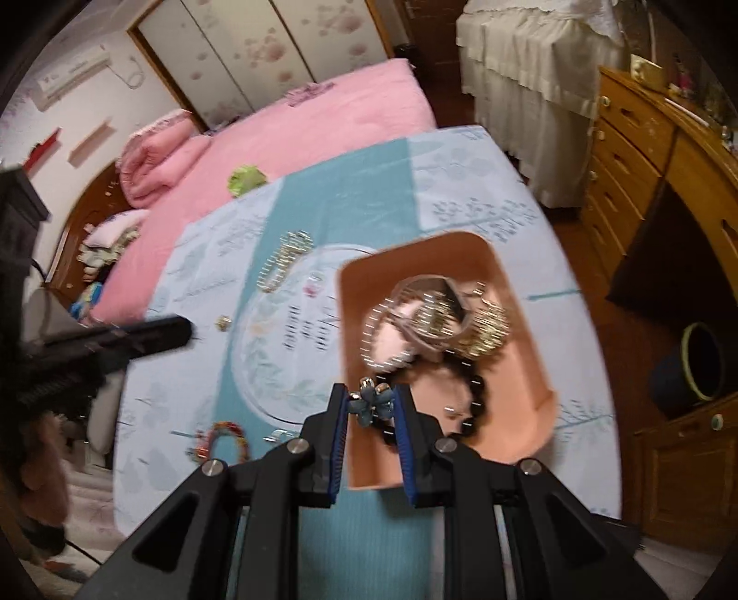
- the depth at point column 497, row 151, in meters?
- Close to 0.321 m.
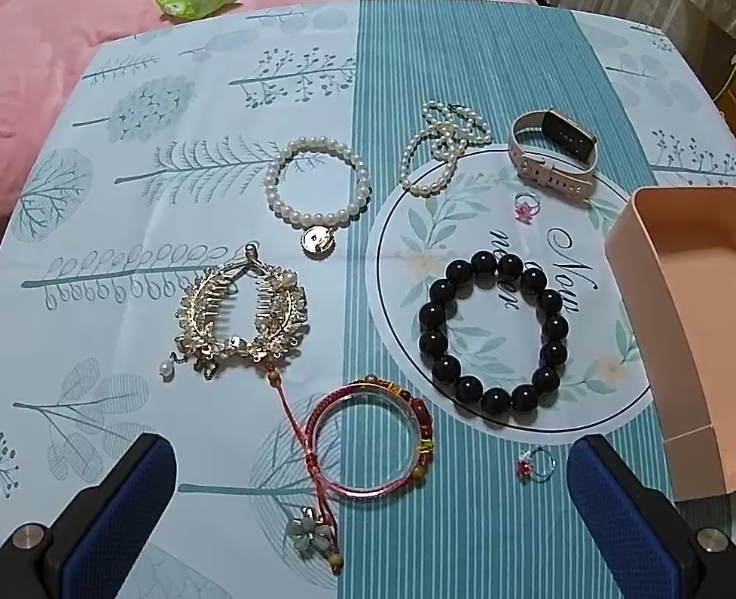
- the depth at point column 368, row 500, in meters?
- Close to 0.214 m.
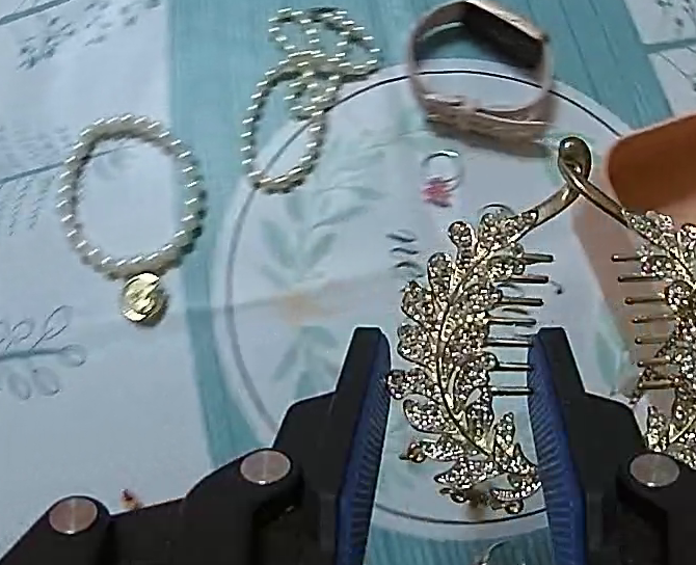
- the depth at point column 239, row 49, in meters?
- Close to 0.288 m.
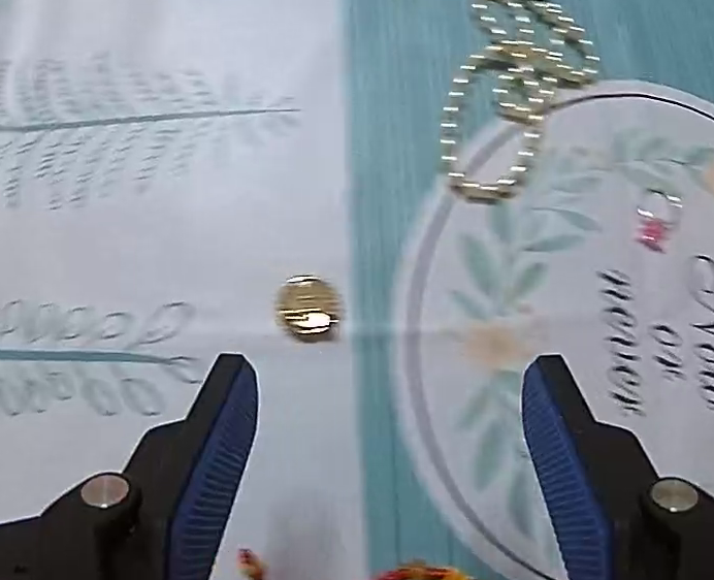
- the depth at point column 56, row 276, in meters?
- Close to 0.204 m.
